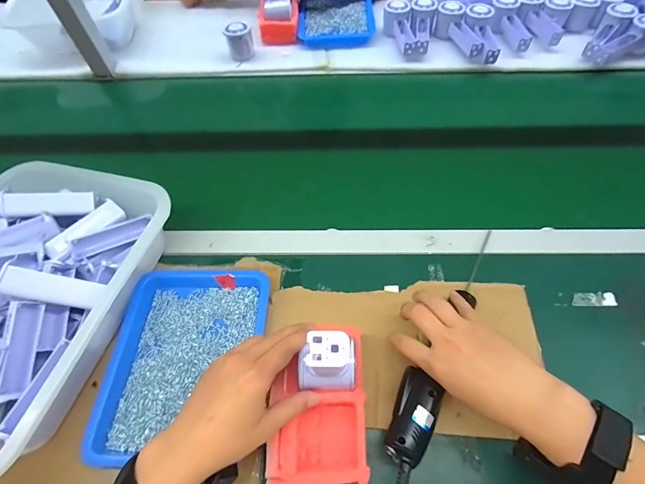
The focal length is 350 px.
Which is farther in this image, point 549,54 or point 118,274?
point 549,54

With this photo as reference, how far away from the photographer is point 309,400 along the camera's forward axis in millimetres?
355

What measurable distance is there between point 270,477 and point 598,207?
0.59 metres

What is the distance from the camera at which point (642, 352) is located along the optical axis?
414 mm

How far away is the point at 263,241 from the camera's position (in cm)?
53.9

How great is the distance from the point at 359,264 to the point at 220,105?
775mm

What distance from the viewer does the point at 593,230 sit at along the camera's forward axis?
1.662 feet

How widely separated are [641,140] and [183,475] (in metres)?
0.83

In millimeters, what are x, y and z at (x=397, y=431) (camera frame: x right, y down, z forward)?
(73, 182, 342)

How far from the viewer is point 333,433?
1.249ft

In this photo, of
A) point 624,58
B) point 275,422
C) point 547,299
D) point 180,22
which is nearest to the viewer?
point 275,422

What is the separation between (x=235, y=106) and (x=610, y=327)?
3.375ft

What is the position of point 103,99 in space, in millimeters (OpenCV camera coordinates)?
(-539, -353, 880)

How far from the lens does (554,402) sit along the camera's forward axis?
29.5 centimetres

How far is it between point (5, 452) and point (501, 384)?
1.450 feet

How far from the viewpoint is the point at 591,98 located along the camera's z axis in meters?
0.74

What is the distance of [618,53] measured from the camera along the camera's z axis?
678mm

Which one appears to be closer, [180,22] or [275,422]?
[275,422]

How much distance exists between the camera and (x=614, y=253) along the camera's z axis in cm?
47.8

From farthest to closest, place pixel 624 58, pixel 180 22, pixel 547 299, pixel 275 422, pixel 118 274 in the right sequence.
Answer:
pixel 180 22 > pixel 624 58 > pixel 547 299 > pixel 118 274 > pixel 275 422

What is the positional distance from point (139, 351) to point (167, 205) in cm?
18.5

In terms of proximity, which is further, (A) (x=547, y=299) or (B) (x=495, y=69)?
(B) (x=495, y=69)

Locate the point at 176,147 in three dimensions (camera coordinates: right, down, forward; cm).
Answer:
(-28.3, -18.5, 69.5)
